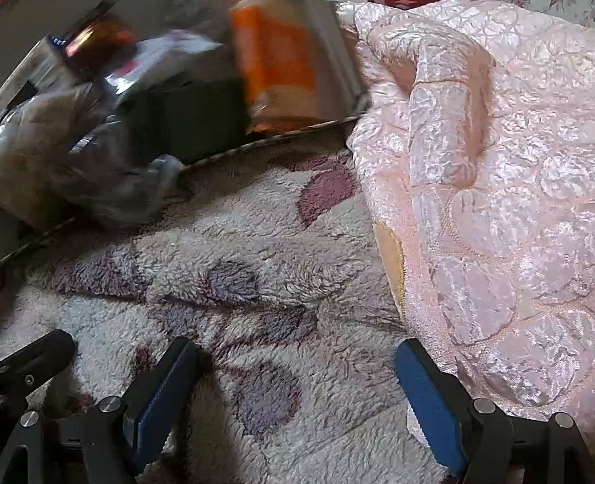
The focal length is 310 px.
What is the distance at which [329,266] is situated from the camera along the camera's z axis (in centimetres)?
12.8

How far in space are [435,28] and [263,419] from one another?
22.5 centimetres

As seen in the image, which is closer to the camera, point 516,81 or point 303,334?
point 303,334

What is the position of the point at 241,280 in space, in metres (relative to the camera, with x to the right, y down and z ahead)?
(-0.022, 0.015, 0.121)

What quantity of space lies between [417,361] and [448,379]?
12 millimetres

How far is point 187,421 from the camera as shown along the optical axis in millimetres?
90

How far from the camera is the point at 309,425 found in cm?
8.8

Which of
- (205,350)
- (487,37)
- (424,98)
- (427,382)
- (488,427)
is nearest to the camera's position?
(488,427)

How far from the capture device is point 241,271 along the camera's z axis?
0.404ft

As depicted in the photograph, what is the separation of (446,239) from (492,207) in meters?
0.025

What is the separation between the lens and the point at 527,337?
71 mm

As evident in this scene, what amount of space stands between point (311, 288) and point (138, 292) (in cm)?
7.9

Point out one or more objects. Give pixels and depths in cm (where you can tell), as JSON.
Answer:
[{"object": "fleece blanket", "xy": [300, 251], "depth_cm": 13.5}, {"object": "pink quilt", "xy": [550, 191], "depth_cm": 8.4}, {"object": "orange packet", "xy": [274, 55]}, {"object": "shallow cardboard box", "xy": [330, 55]}]

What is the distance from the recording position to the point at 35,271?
144 mm

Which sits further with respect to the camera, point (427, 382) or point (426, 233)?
point (426, 233)

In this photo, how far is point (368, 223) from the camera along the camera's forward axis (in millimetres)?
144

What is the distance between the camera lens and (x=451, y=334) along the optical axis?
9.0cm

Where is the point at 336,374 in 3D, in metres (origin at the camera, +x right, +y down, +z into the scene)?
(0.014, 0.046, 0.101)
